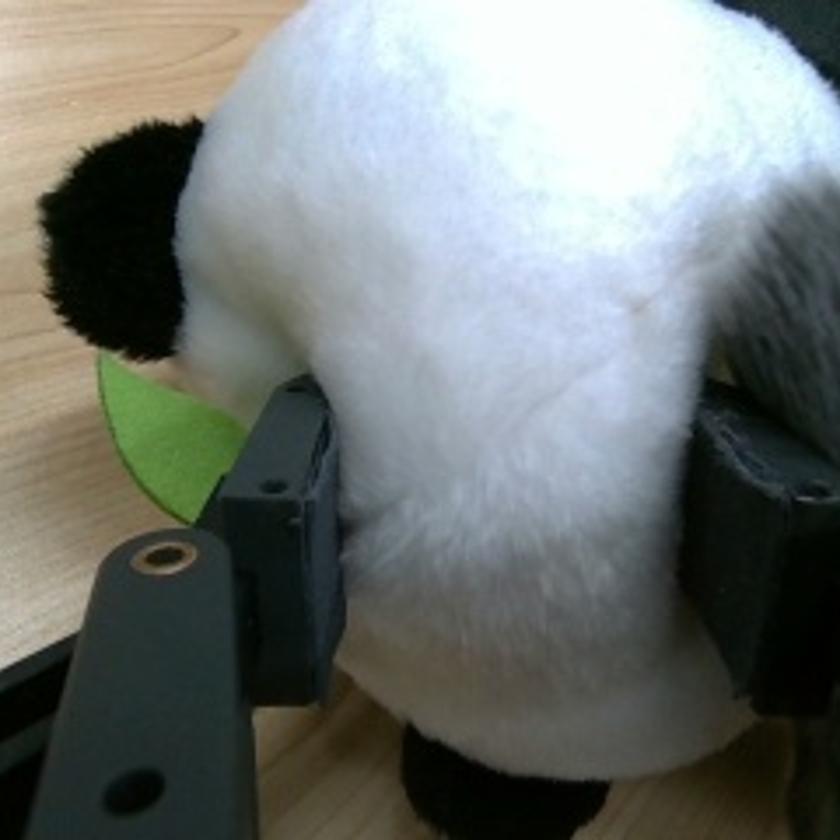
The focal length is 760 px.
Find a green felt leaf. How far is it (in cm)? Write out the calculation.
Location: (180, 439)
Edge pixels: (129, 475), (175, 392)
Span in pixels = sqrt((175 - 129)^2 + (475 - 392)^2) = 95 px
Real span: about 1.8 cm
Distance = focal length * real span / span in pixels = 760 * 1.8 / 95 = 14.4 cm
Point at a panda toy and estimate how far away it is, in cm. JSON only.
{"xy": [509, 201], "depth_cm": 9.3}
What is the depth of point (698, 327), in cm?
8.6
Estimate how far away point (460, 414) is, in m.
0.096
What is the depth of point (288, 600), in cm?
7.6
